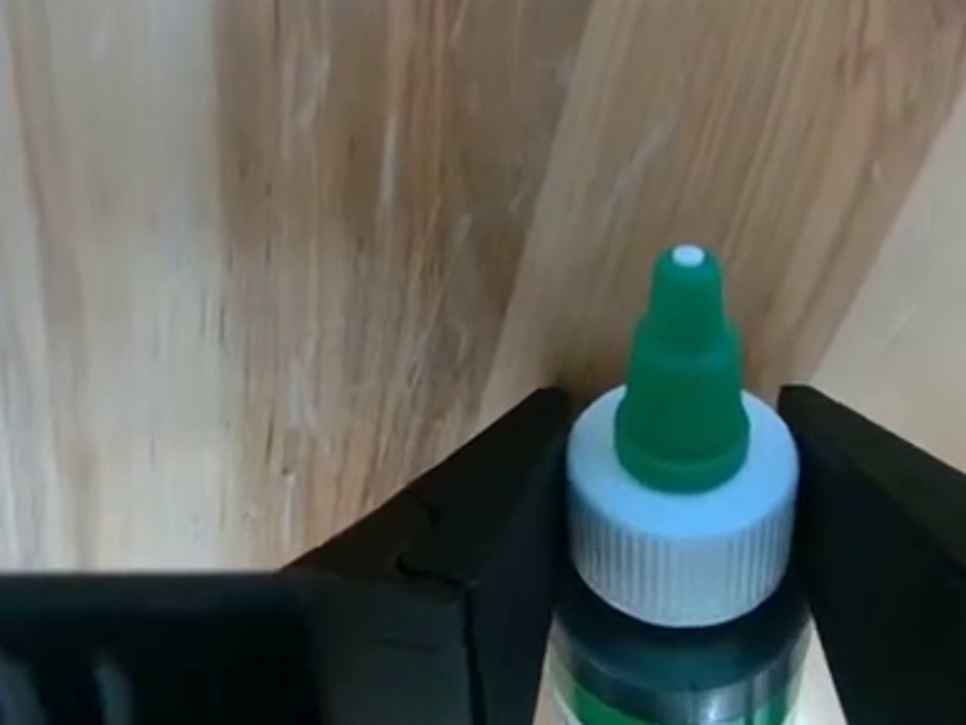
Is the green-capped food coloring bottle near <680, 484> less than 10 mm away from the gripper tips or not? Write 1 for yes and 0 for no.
0
